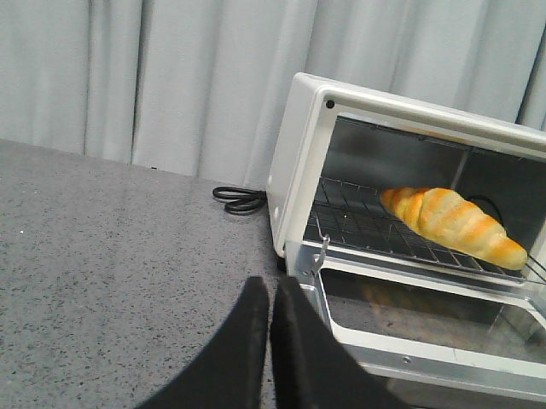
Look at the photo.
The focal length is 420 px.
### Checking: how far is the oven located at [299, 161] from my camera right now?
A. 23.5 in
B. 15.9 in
B.

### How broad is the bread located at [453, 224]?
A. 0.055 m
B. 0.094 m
A.

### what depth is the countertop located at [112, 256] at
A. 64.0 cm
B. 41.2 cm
B.

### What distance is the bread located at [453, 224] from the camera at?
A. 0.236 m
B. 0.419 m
B.

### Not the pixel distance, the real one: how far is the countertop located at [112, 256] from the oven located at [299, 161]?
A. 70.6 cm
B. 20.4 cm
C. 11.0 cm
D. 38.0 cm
B.

